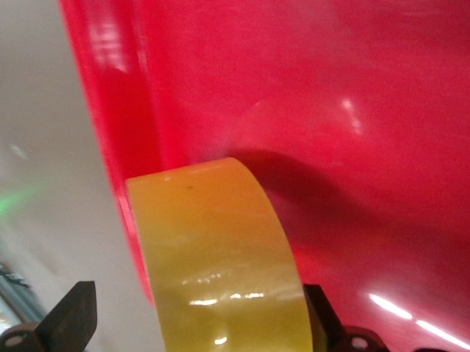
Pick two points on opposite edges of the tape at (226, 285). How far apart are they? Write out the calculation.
True size ≈ 4.8 cm
Edges: (152, 293), (293, 259)
Size in pixels = √((293 − 152)² + (293 − 259)²) = 145 px
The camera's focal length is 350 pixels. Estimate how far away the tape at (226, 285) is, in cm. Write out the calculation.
Distance = focal length × true size ÷ size in pixels = 350 × 4.8 ÷ 145 = 11.6 cm
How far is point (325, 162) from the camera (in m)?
0.148
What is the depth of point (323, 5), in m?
0.119
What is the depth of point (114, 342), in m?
0.603
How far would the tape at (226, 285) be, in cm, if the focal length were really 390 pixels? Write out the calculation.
Distance = focal length × true size ÷ size in pixels = 390 × 4.8 ÷ 145 = 12.9 cm
